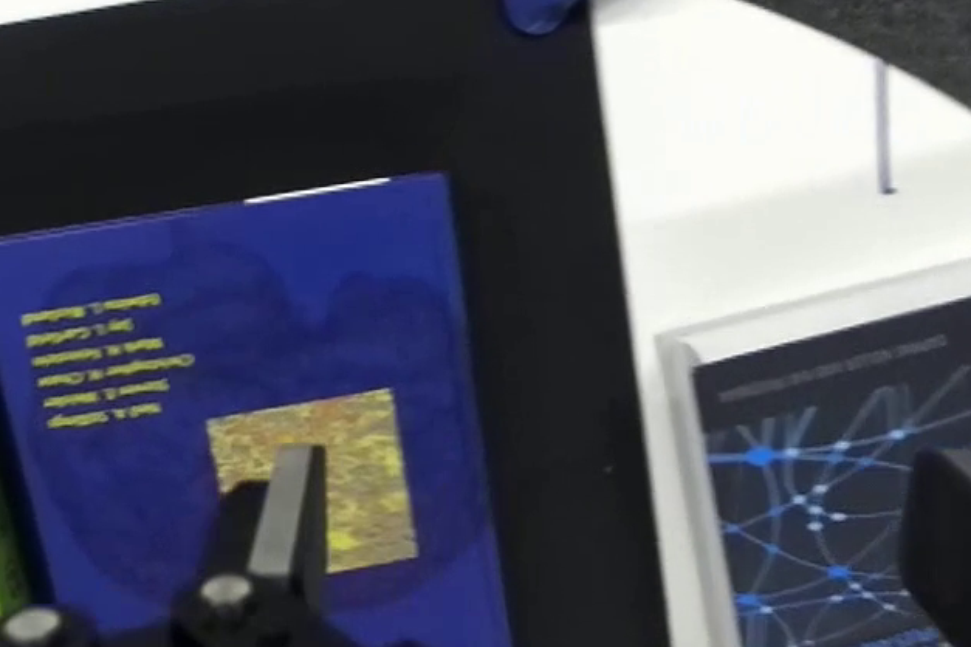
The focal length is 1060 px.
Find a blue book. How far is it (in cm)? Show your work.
Pixel: (214, 335)
Endpoints: (27, 503), (479, 437)
Size in pixels = sqrt((479 - 27)^2 + (503 - 437)^2) = 457 px
Real size: about 18.3 cm
Depth = focal length * real size / size in pixels = 1060 * 18.3 / 457 = 42.4 cm
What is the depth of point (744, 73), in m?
0.45
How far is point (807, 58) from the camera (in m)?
0.45
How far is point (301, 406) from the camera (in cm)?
42.2
